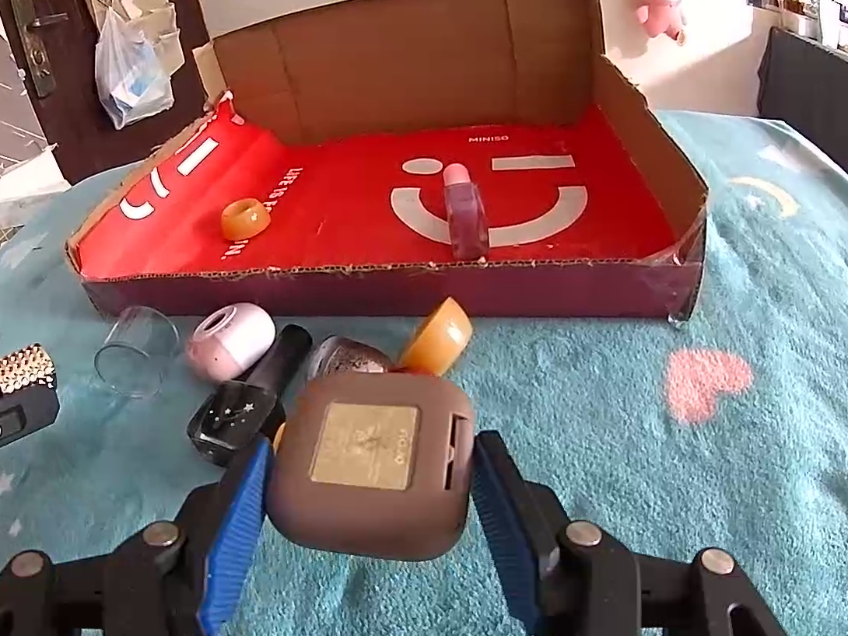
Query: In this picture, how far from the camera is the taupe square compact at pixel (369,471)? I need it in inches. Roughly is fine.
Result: Close to 4 inches.
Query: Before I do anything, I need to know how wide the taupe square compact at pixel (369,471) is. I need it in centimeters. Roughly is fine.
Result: Somewhere near 5 centimeters.
